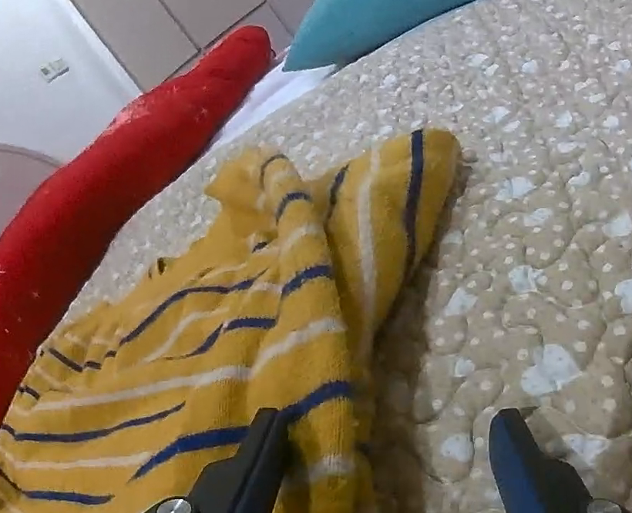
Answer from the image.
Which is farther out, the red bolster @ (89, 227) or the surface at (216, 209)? Of the pair the red bolster @ (89, 227) and the surface at (216, 209), the one farther out is the red bolster @ (89, 227).
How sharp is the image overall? Slightly soft and grainy
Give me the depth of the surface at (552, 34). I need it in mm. In camera coordinates, the surface at (552, 34) has a depth of 298 millimetres.
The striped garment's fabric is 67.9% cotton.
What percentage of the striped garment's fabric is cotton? 67.9%
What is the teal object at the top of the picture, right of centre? A pillow or cushion
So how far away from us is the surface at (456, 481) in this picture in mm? The surface at (456, 481) has a depth from the camera of 114 millimetres.
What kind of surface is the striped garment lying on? It is lying on a quilted beige bed cover with a pale print and white dots.
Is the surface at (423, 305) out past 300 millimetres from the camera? nope
